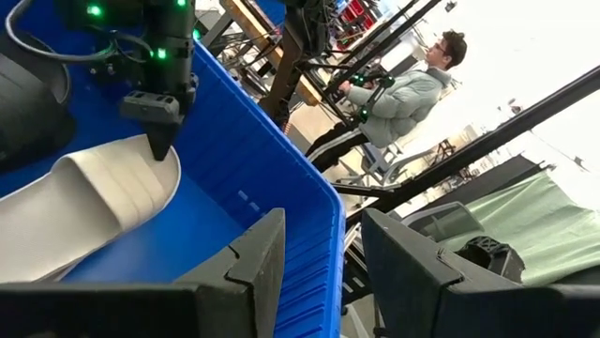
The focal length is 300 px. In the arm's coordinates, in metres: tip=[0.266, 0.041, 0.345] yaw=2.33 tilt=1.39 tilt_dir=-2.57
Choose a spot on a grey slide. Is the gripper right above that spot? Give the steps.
Grey slide: at (107, 188)
Spot straight below the gripper: below the picture
Offset right in the picture: about -0.063 m
Offset up in the picture: about 0.165 m
Picture right, in the arm's axes = (cos(yaw), sin(yaw)) = (cos(2.33), sin(2.33)) = (-0.688, 0.725)
Picture up, in the arm's axes = (-sin(yaw), cos(yaw)) = (-0.725, -0.688)
Move = offset right * picture right + offset up * picture up = -0.063 * (-0.688, 0.725) + 0.165 * (-0.725, -0.688) = (-0.076, -0.159) m
Target = tip + move = (0.266, 0.041) + (-0.076, -0.159) = (0.190, -0.118) m
Distance to move = sqrt((-0.076)^2 + (-0.159)^2) = 0.176 m
Lined up (within 0.02 m)? 0.176 >= 0.02, so no
